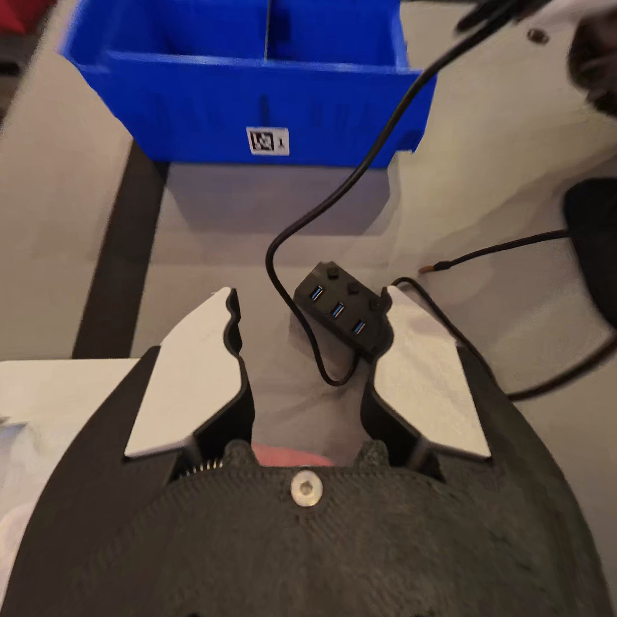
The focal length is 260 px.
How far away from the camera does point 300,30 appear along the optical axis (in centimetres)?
32.3

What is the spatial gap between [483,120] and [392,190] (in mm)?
174

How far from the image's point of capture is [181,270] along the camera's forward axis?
0.25 metres

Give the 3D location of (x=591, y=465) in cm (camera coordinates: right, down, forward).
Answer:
(23.0, 12.8, 21.1)

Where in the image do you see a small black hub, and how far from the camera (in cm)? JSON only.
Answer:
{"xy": [344, 310], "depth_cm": 21.2}

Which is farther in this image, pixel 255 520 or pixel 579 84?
pixel 579 84

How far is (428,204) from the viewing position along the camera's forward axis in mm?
285

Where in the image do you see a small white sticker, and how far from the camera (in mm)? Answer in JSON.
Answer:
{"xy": [267, 140], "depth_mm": 259}

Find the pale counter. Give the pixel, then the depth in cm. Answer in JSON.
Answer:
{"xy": [500, 150], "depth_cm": 31.5}

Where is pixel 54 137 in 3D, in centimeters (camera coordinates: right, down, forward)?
(-28.5, -19.2, 29.1)

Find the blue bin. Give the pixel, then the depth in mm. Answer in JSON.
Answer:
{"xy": [233, 100], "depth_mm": 219}

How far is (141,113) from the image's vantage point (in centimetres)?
23.0

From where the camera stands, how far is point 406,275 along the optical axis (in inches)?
10.11

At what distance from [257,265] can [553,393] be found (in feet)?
0.95

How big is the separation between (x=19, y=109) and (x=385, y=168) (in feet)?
1.41

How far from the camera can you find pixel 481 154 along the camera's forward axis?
1.025ft

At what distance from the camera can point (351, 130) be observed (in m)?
0.25

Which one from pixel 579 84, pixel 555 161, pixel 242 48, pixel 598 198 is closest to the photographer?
pixel 579 84

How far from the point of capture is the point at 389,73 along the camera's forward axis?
196 millimetres

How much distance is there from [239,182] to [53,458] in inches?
11.31

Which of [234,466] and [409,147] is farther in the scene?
[409,147]
